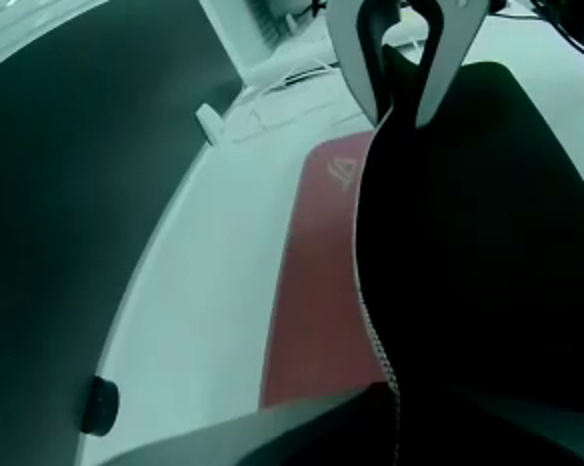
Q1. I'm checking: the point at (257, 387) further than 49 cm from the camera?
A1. No.

